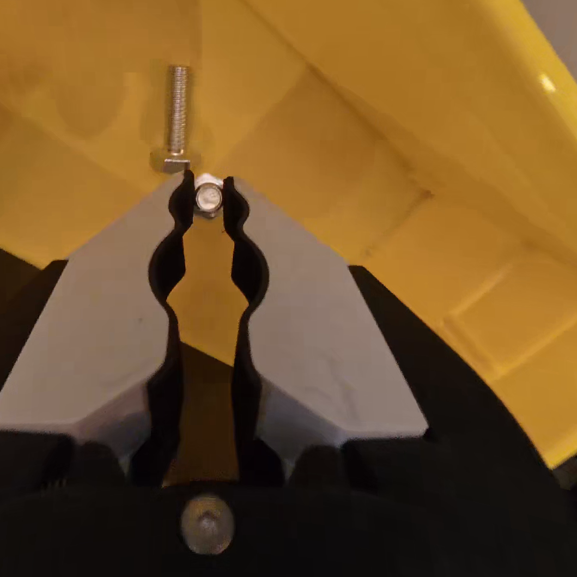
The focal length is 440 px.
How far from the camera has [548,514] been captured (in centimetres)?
6.7

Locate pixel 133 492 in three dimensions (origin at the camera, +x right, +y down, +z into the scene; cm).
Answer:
(-1.9, 2.4, 5.4)

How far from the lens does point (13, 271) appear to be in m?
0.155

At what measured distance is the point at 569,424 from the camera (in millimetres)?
151

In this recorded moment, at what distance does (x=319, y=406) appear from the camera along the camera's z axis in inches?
2.83

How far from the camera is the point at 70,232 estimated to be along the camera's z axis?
0.548 ft

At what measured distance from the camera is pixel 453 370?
3.23 inches

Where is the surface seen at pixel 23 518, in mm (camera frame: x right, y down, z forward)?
(-31, 26, 49)

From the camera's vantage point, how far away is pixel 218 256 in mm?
196

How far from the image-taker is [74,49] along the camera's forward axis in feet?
0.425

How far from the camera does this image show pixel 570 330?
15.9 cm
